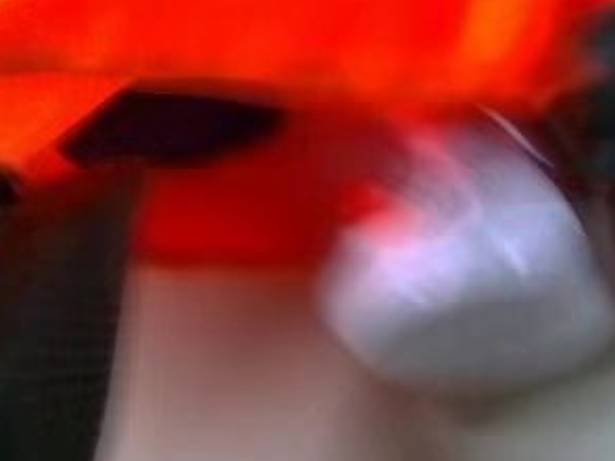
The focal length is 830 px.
Question: Has the white tube @ (472,272) got more than 43 mm of space between it and the camera?
Answer: yes

Question: So is point (32,9) further from the camera than 170 mm, would you say?
Answer: no

Question: I want the one farther from the camera, point (395,386) or point (111,65).
Answer: point (395,386)

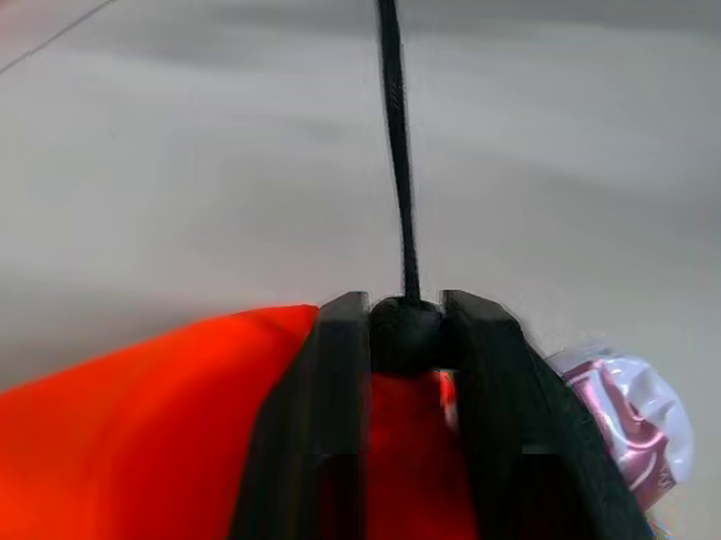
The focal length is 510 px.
Question: Has point (317,146) got more than 100 mm of space between it and the camera?
Answer: yes

Question: So is point (465,403) further from the camera than 37 mm, would you say?
Answer: yes

Question: I want the one farther from the camera, point (551,373) or point (57,58).
Answer: point (57,58)

